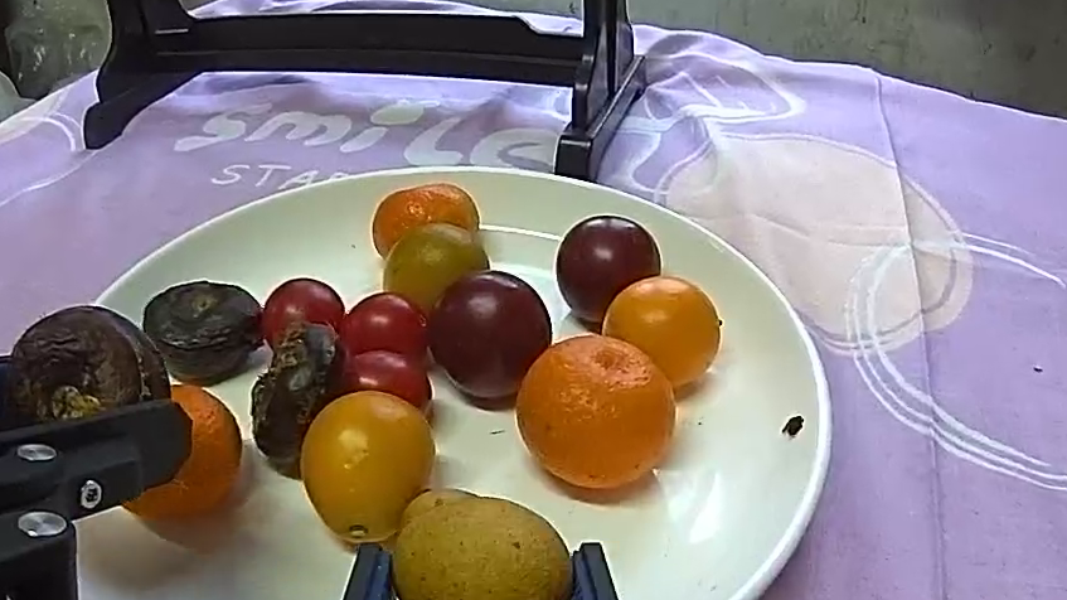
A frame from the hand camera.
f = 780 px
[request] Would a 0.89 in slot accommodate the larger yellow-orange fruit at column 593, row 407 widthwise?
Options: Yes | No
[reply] No
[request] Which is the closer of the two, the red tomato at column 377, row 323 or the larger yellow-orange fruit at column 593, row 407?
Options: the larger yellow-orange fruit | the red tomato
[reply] the larger yellow-orange fruit
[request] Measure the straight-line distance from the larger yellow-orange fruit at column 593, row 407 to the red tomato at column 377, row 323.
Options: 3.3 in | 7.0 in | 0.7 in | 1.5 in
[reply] 3.3 in
